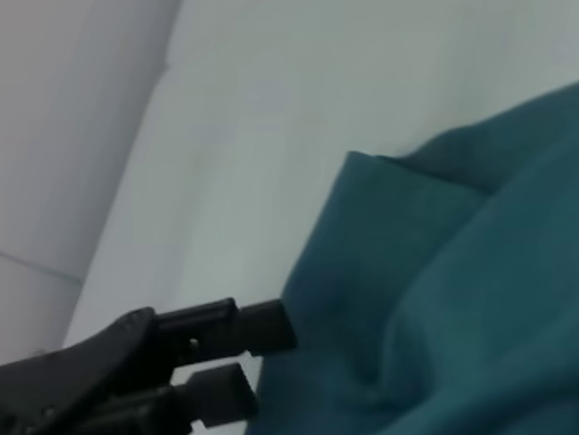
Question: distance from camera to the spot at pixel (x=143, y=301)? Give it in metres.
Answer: about 0.738 m

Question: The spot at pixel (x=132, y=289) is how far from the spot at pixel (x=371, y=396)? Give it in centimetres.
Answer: about 41.5 cm

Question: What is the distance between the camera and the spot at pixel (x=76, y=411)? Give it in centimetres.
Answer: about 39.6 cm

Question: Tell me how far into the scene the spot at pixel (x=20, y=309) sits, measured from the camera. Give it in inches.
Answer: about 36.9 in

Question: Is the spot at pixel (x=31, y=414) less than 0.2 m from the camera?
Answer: no

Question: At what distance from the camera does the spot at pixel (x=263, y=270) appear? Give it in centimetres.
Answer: about 57.2 cm

